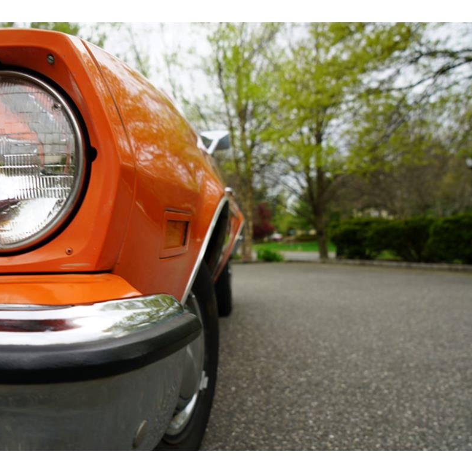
Taking point (x=0, y=245) as the reference, the tire at (x=208, y=367) is farther away by 571 millimetres.
The chrome trim strip at (x=203, y=249) and the tire at (x=208, y=367) sit about 379 millimetres from each other.
For the chrome trim strip at (x=203, y=249) versus point (x=22, y=419), closer to the camera is point (x=22, y=419).
Point (x=22, y=419) lies at a distance from point (x=101, y=321) of about 157 millimetres.
From where the picture was taken, point (x=101, y=321) is about 656 millimetres away.
From where the picture was taken, point (x=105, y=427) is about 676 millimetres away.
Point (x=105, y=427) and point (x=0, y=245) sit about 305 millimetres from each other.
